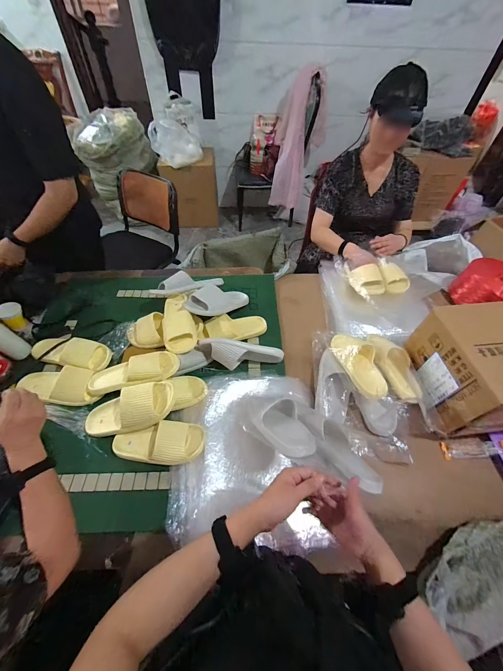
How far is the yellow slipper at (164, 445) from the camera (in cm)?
68.3
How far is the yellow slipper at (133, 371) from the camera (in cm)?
78.4
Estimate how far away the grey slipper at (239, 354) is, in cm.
81.9
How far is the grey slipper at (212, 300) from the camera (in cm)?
91.8
